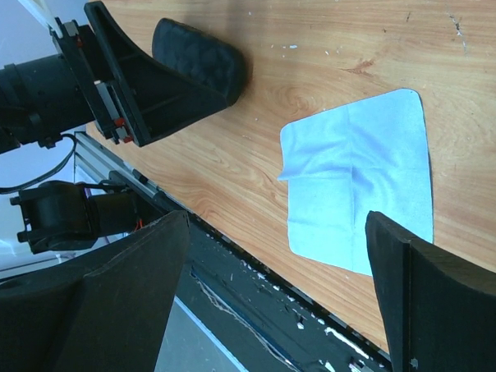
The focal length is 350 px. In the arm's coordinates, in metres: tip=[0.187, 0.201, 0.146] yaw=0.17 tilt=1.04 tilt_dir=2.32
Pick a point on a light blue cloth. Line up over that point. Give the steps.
Light blue cloth: at (359, 179)
Going straight down, the gripper lands at: (410, 193)
Offset right in the picture ≈ -0.041 m
Offset up in the picture ≈ 0.007 m
Picture right, in the arm's axes = (cos(yaw), sin(yaw)) = (cos(0.17), sin(0.17)) = (0.986, 0.169)
Picture up, in the arm's axes = (-sin(yaw), cos(yaw)) = (-0.169, 0.986)
Move = offset right * picture right + offset up * picture up = -0.041 * (0.986, 0.169) + 0.007 * (-0.169, 0.986) = (-0.042, 0.000) m
Goal = tip + move = (0.187, 0.201) + (-0.042, 0.000) = (0.145, 0.201) m
Length of the move = sqrt((-0.042)^2 + 0.000^2) = 0.042 m
Already lined up (within 0.02 m)? 0.042 >= 0.02, so no
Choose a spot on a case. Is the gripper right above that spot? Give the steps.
Case: at (200, 59)
Going straight down, the gripper lands at: (410, 193)
Offset right in the picture ≈ -0.210 m
Offset up in the picture ≈ 0.122 m
Picture right, in the arm's axes = (cos(yaw), sin(yaw)) = (cos(0.17), sin(0.17)) = (0.986, 0.169)
Picture up, in the arm's axes = (-sin(yaw), cos(yaw)) = (-0.169, 0.986)
Move = offset right * picture right + offset up * picture up = -0.210 * (0.986, 0.169) + 0.122 * (-0.169, 0.986) = (-0.228, 0.085) m
Goal = tip + move = (0.187, 0.201) + (-0.228, 0.085) = (-0.041, 0.286) m
Length of the move = sqrt((-0.228)^2 + 0.085^2) = 0.243 m
Lined up (within 0.02 m)? 0.243 >= 0.02, so no
